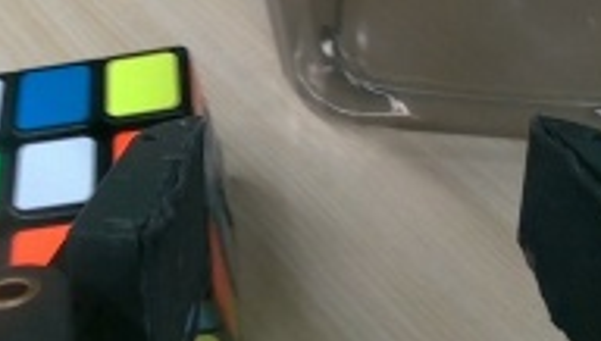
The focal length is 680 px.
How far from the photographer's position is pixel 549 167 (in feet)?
0.300

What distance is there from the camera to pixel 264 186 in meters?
0.191

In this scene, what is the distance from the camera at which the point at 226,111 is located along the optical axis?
204 millimetres

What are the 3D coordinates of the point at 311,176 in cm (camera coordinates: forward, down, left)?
(19.2, 0.2, -0.3)

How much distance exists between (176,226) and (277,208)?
10.8cm

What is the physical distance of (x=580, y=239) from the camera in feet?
0.276

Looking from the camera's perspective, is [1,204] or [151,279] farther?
[1,204]

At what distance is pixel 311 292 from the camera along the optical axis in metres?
0.176

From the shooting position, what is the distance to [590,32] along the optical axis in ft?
0.550

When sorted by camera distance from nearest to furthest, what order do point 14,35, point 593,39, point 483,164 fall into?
point 593,39 < point 483,164 < point 14,35

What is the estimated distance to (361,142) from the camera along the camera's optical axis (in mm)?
198

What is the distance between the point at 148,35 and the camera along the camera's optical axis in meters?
0.220

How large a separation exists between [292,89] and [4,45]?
0.096m

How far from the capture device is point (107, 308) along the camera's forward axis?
0.236 feet

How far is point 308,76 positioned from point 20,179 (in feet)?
0.322

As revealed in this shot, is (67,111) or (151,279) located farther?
(67,111)

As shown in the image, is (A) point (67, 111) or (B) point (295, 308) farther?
(B) point (295, 308)

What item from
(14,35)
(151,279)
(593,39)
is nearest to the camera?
(151,279)

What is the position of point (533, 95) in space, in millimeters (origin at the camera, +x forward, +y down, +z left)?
(192, -22, -66)

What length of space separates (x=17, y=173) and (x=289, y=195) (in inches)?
3.13

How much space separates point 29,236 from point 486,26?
12.0 centimetres

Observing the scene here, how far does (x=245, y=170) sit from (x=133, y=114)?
0.209 feet

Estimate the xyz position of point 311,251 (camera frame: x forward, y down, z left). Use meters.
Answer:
(0.181, 0.021, -0.003)
